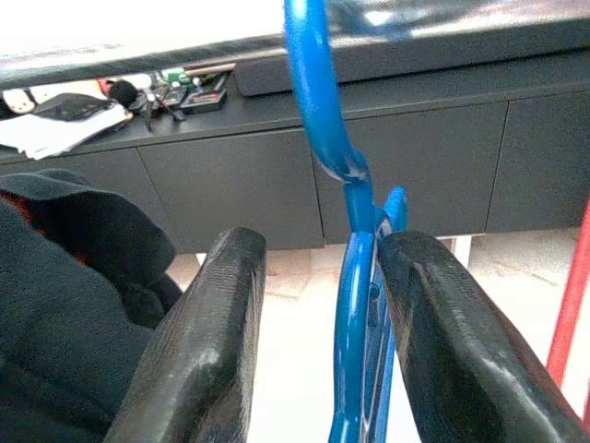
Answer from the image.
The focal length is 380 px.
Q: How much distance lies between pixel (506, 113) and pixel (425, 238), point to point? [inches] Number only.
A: 29.0
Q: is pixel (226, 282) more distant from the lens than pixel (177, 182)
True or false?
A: false
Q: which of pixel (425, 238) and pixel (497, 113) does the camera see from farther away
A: pixel (497, 113)
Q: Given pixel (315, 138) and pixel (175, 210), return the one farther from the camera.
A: pixel (175, 210)
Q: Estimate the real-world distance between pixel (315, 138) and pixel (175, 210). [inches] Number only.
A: 35.3
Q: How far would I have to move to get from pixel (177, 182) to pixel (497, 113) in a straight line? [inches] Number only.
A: 26.8
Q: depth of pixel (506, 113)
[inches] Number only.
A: 27.6
